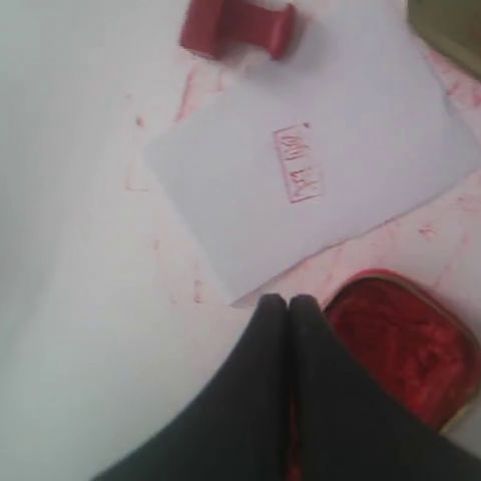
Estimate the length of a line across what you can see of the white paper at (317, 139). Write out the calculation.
Real span ≈ 14.8 cm
Endpoints: (185, 219), (430, 73)
Span in the image = sqrt((430 - 185)^2 + (219 - 73)^2) = 285 px
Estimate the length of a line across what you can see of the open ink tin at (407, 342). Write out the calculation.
Real span ≈ 7.7 cm
Endpoints: (342, 288), (472, 397)
Span in the image = sqrt((472 - 342)^2 + (397 - 288)^2) = 170 px
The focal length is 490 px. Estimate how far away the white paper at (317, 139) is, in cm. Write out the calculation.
Depth = focal length * real span / span in the image = 490 * 14.8 / 285 = 25.4 cm
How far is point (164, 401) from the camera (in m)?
0.287
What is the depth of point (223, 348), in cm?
27.7
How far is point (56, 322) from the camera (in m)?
0.298
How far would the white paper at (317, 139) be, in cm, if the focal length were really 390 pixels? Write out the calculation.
Depth = focal length * real span / span in the image = 390 * 14.8 / 285 = 20.3 cm
